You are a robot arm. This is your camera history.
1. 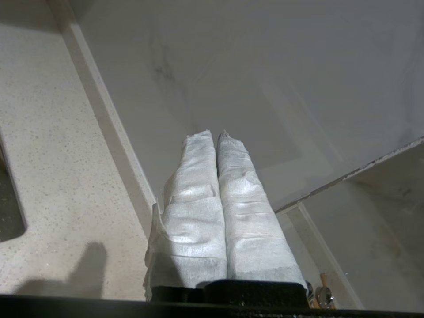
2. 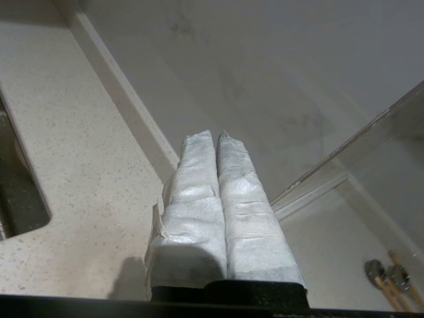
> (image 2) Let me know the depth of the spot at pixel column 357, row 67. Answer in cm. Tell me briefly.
Roughly 24.6 centimeters from the viewpoint.
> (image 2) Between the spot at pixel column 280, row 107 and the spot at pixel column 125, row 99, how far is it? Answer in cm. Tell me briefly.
Approximately 28.3 centimeters.
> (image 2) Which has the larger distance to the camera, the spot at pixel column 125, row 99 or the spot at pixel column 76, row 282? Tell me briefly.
I think the spot at pixel column 125, row 99.
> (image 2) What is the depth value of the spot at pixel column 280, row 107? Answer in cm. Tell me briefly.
Roughly 29.9 centimeters from the viewpoint.
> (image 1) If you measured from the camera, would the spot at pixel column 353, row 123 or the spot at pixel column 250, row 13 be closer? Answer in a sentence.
The nearer one is the spot at pixel column 353, row 123.
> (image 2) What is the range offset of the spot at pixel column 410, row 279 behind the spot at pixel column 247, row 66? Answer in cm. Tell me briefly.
29.6 centimeters, approximately.
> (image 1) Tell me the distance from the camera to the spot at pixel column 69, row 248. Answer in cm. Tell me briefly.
Roughly 38.8 centimeters from the viewpoint.
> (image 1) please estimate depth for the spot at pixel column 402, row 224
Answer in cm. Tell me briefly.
Somewhere near 66.5 centimeters.
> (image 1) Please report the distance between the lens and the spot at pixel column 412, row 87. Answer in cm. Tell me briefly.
Looks like 24.2 centimeters.
